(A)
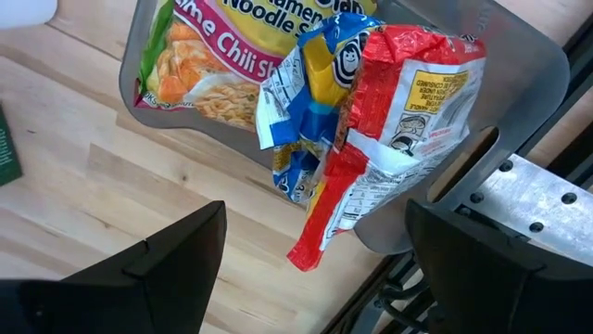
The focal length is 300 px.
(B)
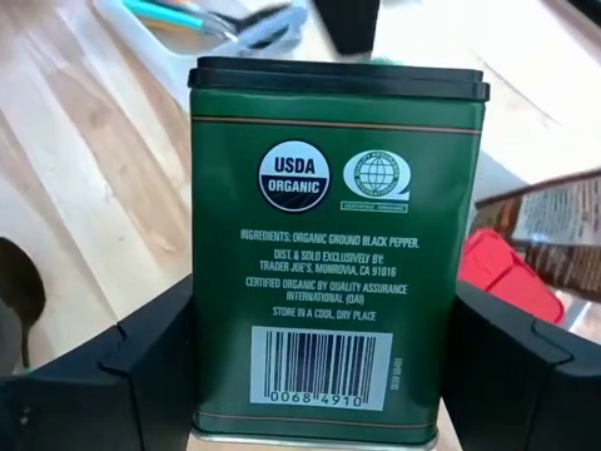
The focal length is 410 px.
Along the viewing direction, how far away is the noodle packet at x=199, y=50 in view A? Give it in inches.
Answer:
5.8
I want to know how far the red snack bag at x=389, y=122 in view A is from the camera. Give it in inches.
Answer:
4.3
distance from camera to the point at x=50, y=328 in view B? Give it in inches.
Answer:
11.0
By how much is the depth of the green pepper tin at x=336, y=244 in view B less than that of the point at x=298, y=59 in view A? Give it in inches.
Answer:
2.0
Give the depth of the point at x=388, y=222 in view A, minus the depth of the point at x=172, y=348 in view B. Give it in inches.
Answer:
7.7
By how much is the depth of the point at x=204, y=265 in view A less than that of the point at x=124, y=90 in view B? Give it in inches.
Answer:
10.6
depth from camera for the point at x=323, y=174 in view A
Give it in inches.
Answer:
5.7
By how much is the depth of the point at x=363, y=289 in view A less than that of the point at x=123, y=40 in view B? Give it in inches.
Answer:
2.7
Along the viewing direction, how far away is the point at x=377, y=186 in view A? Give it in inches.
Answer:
5.1
